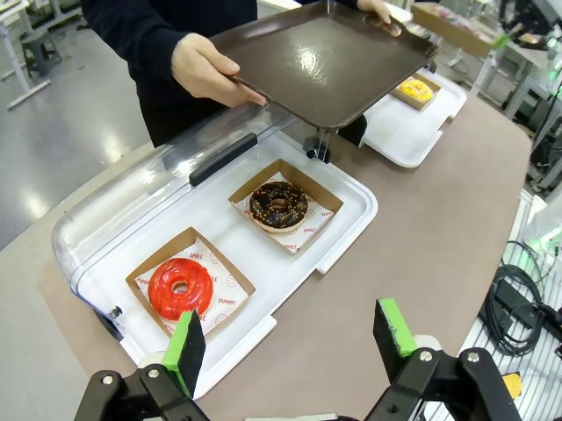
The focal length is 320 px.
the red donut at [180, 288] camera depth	41.9 cm
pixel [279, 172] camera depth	56.3 cm
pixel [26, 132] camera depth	180.2 cm
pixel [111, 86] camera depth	211.0 cm
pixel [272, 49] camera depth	45.1 cm
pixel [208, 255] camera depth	46.9 cm
